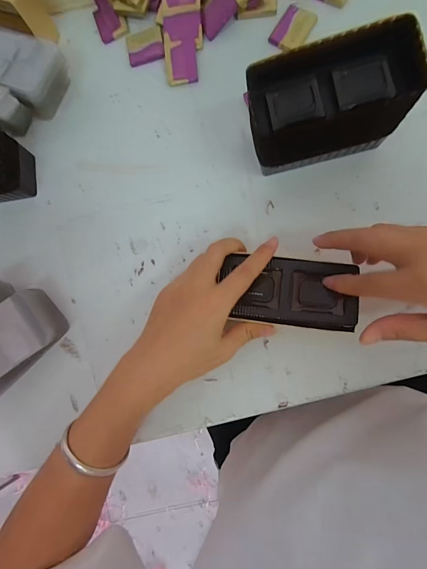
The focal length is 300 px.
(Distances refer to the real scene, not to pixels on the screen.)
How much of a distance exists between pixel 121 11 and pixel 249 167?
8.71 inches

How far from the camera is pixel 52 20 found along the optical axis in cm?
32.9

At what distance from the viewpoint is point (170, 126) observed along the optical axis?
1.022 feet

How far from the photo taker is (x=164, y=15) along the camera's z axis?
305mm

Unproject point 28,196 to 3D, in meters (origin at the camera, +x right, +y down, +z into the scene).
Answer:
(-0.200, -0.096, 0.324)

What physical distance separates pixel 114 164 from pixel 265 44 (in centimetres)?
19.3

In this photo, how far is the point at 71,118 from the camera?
12.96 inches

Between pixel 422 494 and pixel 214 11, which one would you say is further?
pixel 214 11

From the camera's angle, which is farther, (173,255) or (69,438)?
(173,255)

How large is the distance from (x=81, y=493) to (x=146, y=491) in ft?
3.170

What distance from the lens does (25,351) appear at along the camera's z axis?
0.920 ft

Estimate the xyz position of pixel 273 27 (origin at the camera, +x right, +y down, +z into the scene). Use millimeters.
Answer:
(60, -255, 296)

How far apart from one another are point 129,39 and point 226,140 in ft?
0.511

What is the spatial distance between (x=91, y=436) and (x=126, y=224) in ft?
0.643

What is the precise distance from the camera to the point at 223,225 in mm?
295

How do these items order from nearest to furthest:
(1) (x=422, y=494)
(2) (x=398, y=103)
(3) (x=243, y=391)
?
(1) (x=422, y=494) → (2) (x=398, y=103) → (3) (x=243, y=391)

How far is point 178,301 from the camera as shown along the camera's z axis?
242mm

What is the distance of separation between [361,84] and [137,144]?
8.35 inches

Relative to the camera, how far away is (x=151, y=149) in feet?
1.029

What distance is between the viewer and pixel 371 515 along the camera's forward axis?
19.4 cm

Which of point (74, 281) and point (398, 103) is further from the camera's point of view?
point (74, 281)

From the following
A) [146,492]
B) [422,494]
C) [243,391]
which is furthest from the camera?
[146,492]

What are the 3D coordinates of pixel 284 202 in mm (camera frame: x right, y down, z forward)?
(68, -79, 287)
